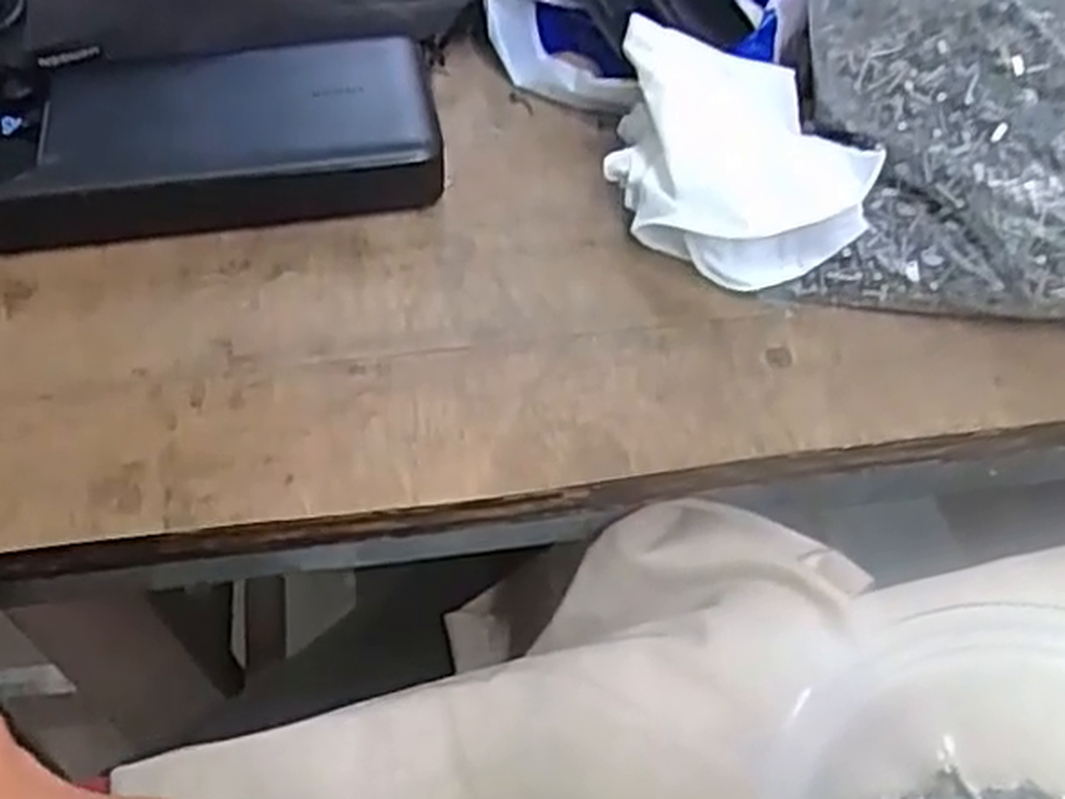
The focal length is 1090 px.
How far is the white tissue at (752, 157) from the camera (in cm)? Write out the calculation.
Edge pixels: (618, 132), (867, 221)
Actual size ≈ 8.4 cm
Size in the image = √((867 - 618)² + (221 - 132)²) = 264 px
Distance = focal length × actual size / size in the image = 1090 × 8.4 / 264 = 34.7 cm
